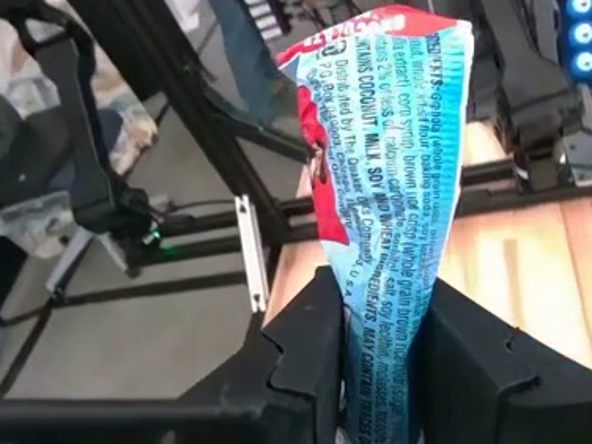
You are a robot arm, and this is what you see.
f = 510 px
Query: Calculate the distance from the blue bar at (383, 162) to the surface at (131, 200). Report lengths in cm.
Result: approx. 75.8 cm
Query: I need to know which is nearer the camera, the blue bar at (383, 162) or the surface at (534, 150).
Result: the blue bar at (383, 162)
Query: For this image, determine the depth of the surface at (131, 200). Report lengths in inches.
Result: approx. 31.2 in
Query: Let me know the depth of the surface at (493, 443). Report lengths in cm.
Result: approx. 6.3 cm
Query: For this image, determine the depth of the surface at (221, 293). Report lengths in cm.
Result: approx. 200.5 cm
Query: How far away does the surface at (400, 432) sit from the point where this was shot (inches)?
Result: approx. 3.6 in
